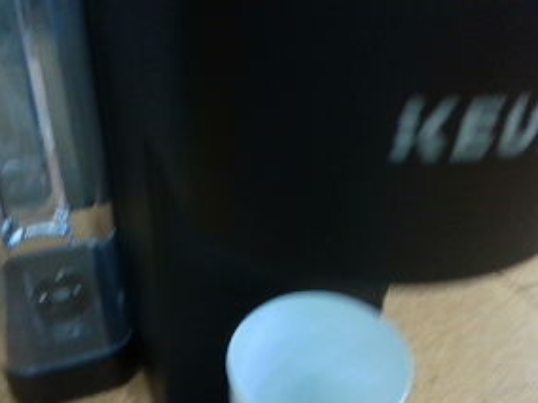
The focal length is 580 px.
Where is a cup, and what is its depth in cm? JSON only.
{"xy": [321, 369], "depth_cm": 28.1}
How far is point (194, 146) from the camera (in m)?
0.147
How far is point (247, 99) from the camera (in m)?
0.124
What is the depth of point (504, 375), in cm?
37.2
